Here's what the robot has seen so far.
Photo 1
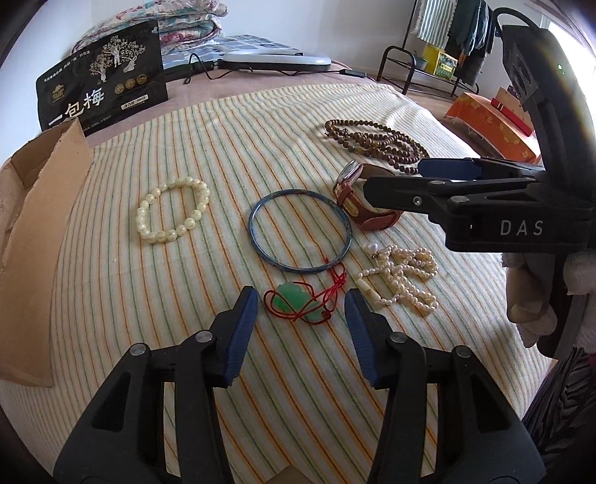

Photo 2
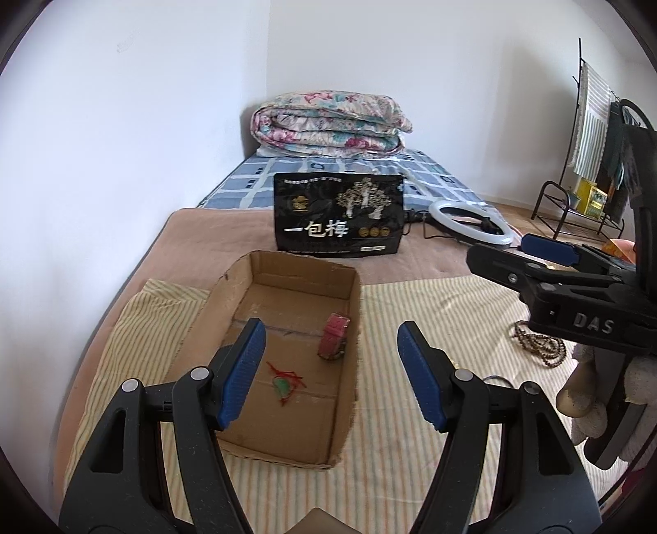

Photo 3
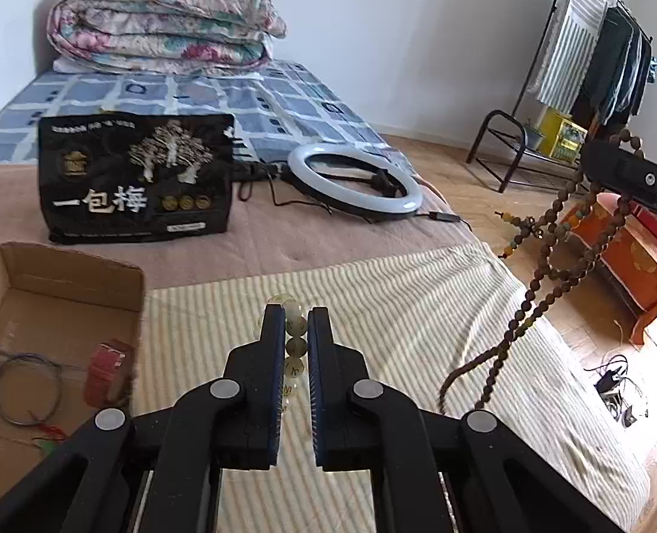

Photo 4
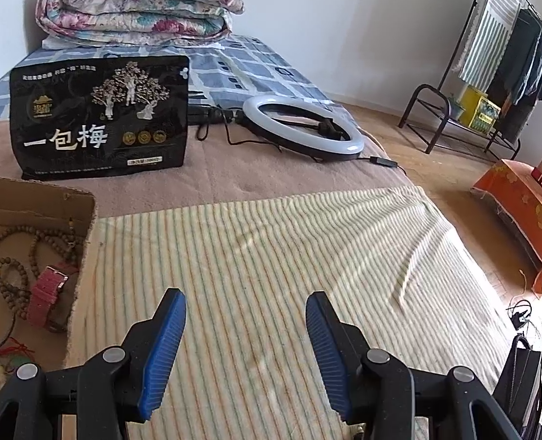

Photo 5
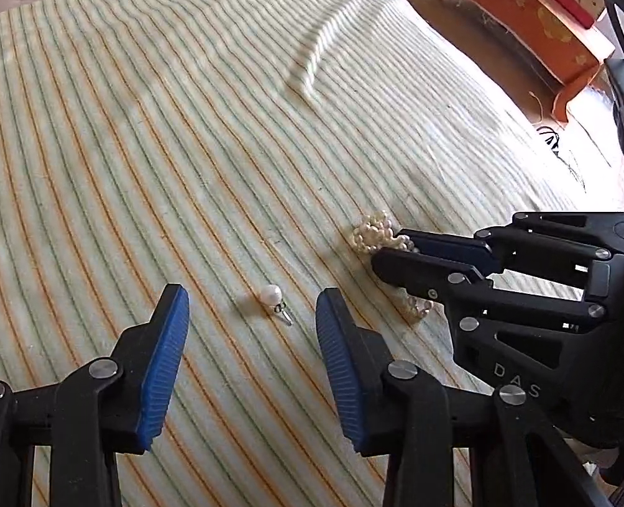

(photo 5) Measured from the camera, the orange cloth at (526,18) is 1126 millimeters away.
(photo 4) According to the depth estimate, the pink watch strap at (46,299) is 165 millimeters from the camera.
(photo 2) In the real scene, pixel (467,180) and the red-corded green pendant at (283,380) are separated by 1944 millimeters, point to point.
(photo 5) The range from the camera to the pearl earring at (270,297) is 154 millimeters.
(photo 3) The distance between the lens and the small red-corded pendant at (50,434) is 206 millimeters.
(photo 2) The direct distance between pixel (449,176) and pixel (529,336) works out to 964 millimeters.
